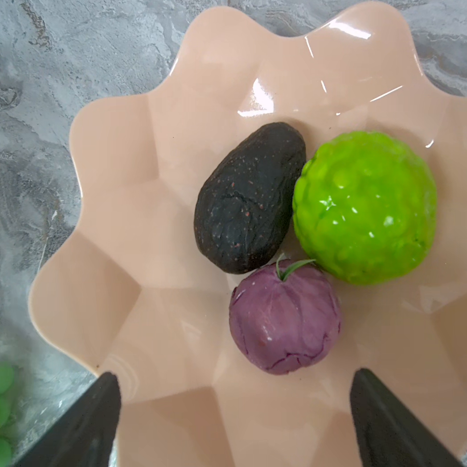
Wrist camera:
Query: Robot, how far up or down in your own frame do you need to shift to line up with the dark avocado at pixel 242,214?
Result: Up 0.7 inches
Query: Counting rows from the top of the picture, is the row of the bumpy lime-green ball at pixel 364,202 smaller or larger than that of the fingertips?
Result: Smaller
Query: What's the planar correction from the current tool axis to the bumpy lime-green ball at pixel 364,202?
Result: Right 2.2 inches, up 1.4 inches
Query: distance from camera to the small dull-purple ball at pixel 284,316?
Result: 5.5 inches
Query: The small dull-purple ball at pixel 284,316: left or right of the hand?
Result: Right
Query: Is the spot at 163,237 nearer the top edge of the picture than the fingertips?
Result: Yes
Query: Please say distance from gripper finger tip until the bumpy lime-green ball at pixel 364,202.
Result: 3.5 inches
